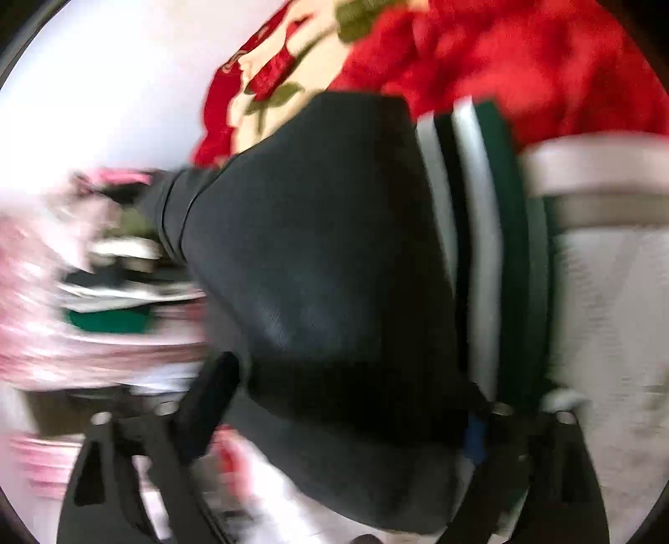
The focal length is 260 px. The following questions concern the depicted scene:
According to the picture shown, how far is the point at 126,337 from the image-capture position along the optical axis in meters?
1.152

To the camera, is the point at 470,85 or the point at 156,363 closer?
the point at 470,85

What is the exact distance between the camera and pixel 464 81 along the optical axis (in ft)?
0.442

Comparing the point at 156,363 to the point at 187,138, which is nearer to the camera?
the point at 187,138

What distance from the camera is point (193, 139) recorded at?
934 millimetres

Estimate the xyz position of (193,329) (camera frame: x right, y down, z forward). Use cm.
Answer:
(-88.0, 29.2, 144.4)

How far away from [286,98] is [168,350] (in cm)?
168.5

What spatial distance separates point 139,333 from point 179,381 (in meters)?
0.488

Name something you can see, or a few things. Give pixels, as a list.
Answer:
- jacket (318, 260)

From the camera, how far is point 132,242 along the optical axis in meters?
1.068

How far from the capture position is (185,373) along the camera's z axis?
1.532 metres

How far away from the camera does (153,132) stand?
763 millimetres

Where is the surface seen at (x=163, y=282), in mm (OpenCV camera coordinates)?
(-964, -4, 1245)

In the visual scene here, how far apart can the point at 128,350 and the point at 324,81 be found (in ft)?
5.955

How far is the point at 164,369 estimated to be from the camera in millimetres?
1440

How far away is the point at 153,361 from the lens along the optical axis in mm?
1385

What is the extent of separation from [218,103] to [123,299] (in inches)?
45.93
